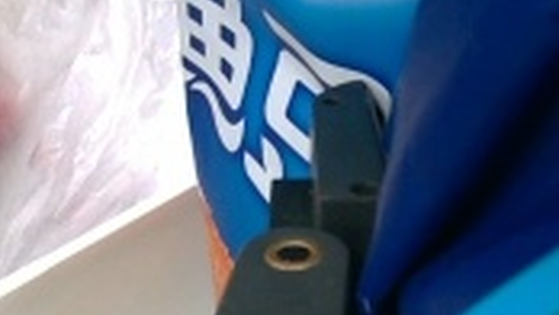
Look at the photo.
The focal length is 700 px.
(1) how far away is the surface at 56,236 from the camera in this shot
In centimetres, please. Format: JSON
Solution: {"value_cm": 25.2}
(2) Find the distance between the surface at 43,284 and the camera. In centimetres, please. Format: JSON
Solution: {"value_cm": 20.2}
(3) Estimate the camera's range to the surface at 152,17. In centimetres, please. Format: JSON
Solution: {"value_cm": 31.4}
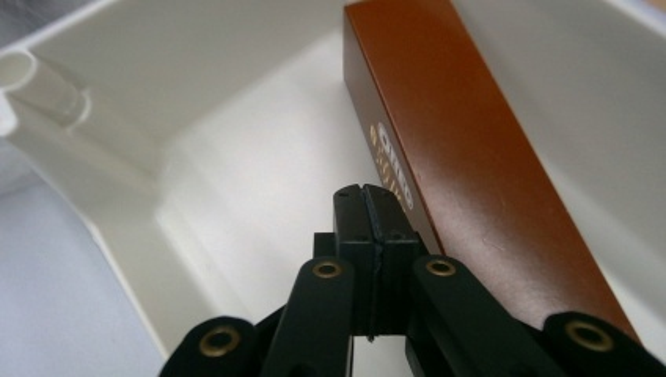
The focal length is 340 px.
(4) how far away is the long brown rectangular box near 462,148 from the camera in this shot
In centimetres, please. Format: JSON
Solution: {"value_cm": 13.1}
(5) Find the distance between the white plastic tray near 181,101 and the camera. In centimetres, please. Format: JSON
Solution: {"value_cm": 18.1}
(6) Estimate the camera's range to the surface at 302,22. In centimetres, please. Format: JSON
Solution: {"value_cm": 19.8}
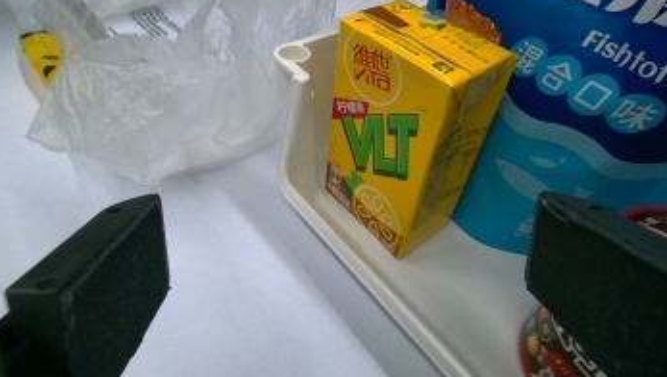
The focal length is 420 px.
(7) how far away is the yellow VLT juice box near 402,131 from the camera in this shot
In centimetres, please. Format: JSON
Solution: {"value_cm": 18.1}
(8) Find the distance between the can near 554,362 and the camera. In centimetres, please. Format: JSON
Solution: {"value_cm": 16.6}
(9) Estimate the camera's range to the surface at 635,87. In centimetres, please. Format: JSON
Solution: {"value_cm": 15.3}
